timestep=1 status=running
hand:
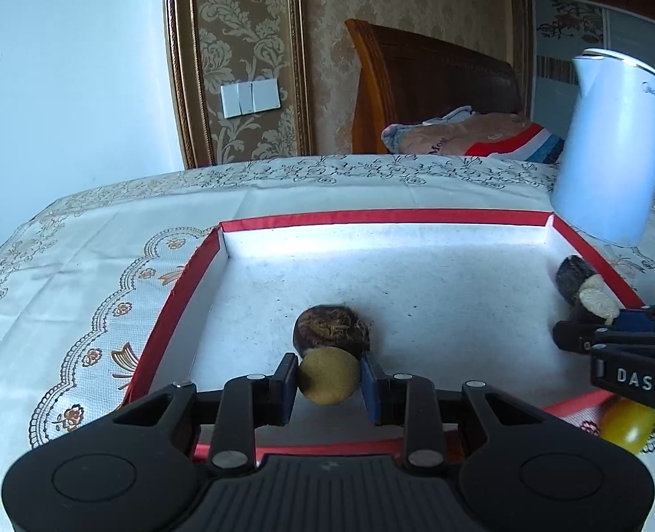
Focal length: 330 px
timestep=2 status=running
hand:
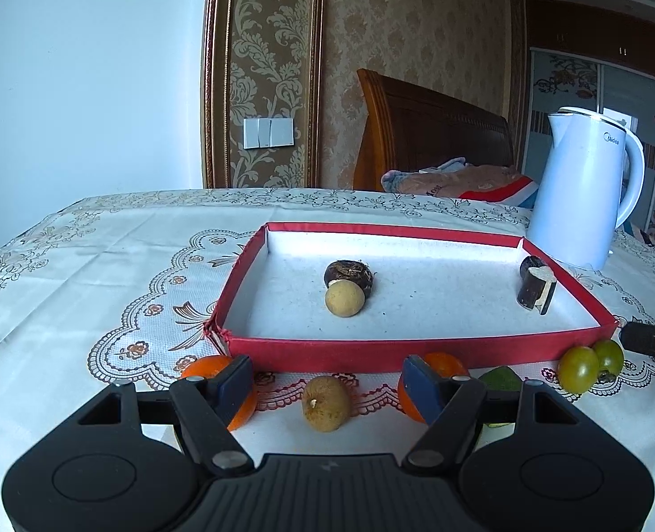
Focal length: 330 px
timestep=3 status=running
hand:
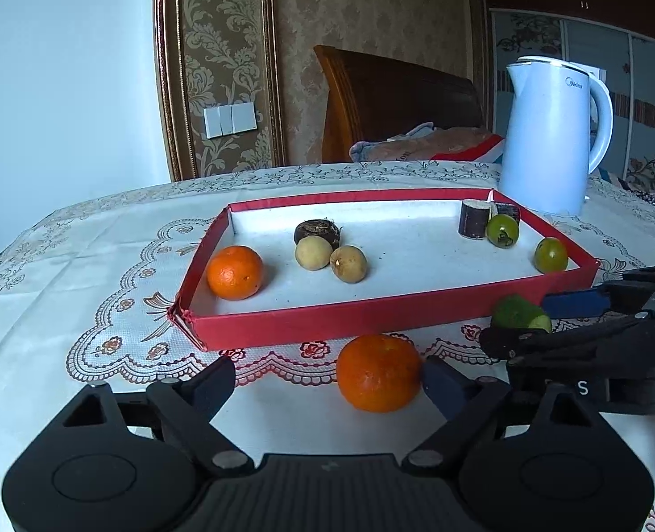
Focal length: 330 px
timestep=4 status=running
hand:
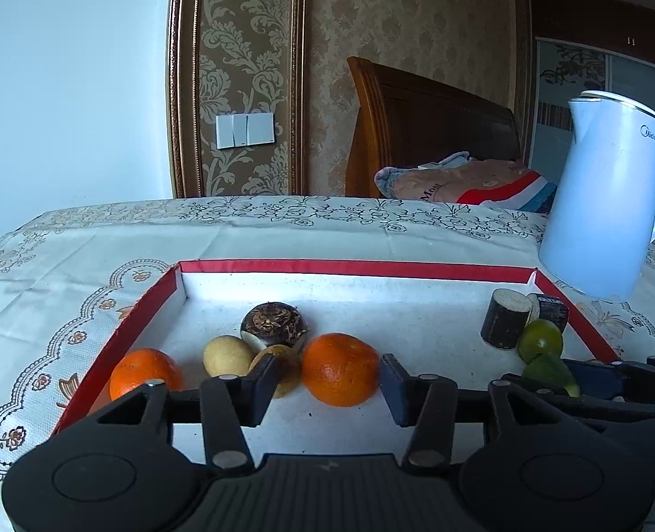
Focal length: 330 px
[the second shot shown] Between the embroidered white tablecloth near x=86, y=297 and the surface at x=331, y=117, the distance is 106.6 cm.
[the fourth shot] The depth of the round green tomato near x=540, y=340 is 18.5 cm.
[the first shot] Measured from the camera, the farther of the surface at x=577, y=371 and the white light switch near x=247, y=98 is the white light switch near x=247, y=98.
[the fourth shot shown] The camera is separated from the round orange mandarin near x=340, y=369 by 16.0 cm.
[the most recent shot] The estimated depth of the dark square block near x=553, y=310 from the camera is 20.7 cm.
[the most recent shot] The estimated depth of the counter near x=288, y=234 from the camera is 39.6 cm.
